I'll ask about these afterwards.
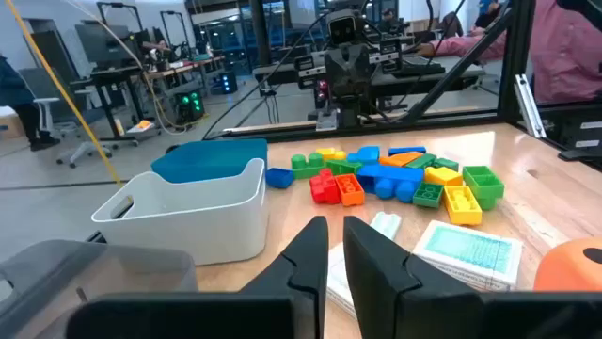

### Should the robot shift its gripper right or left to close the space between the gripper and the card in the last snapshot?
right

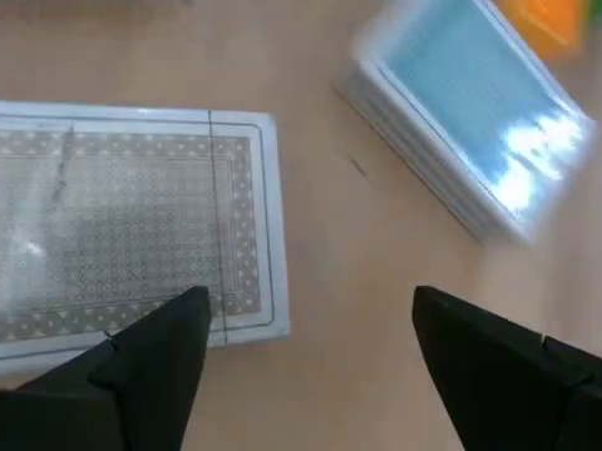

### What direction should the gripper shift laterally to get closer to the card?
left

